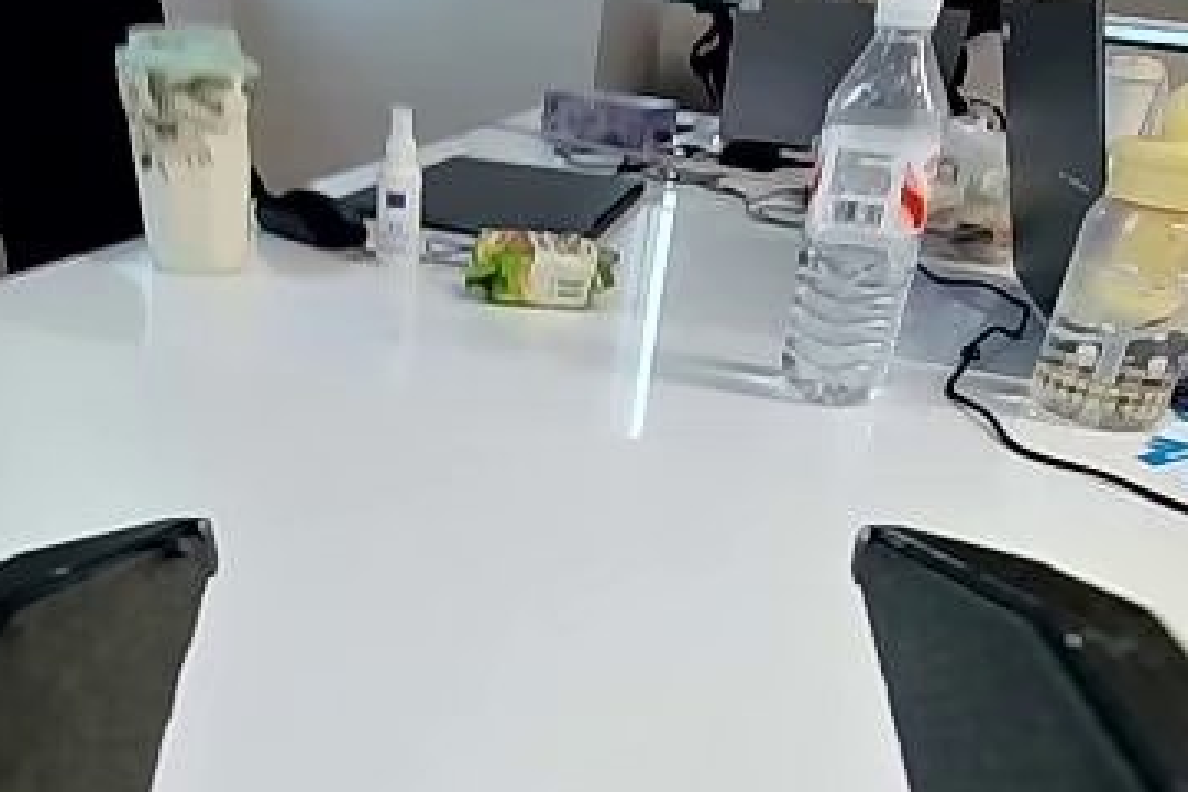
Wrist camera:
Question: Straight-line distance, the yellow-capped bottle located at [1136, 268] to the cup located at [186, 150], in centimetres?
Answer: 57.4 cm

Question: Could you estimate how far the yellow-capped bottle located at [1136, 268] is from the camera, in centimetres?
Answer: 55.8 cm

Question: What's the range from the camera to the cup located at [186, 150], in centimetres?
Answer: 63.9 cm

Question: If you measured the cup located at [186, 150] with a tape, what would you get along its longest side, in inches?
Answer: 6.1 in

